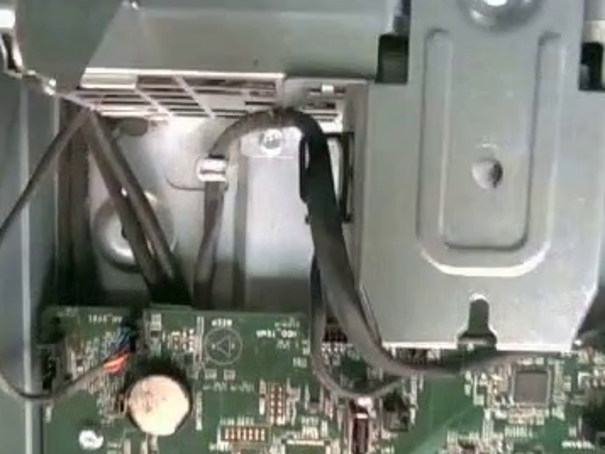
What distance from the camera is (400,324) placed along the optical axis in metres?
0.14

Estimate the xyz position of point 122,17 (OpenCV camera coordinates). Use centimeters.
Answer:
(-3.5, -4.1, 13.3)

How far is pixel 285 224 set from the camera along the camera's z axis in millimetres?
233

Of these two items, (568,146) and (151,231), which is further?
(151,231)

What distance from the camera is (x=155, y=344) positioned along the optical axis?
220 millimetres

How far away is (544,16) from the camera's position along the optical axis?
13.4 cm

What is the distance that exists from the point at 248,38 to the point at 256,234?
0.11m

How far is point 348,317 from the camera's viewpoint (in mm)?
146

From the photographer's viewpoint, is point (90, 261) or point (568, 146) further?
point (90, 261)

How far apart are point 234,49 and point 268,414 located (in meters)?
0.13

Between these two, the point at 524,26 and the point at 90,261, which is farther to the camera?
the point at 90,261

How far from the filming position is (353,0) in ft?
0.44

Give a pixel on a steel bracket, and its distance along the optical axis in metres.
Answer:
[492, 109], 0.135 metres

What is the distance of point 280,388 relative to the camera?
0.727ft

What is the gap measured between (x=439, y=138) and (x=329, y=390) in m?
0.11

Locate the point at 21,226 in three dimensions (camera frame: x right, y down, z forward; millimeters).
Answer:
(-88, 0, 206)

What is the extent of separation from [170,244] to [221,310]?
0.03m

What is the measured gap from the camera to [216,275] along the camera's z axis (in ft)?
0.77
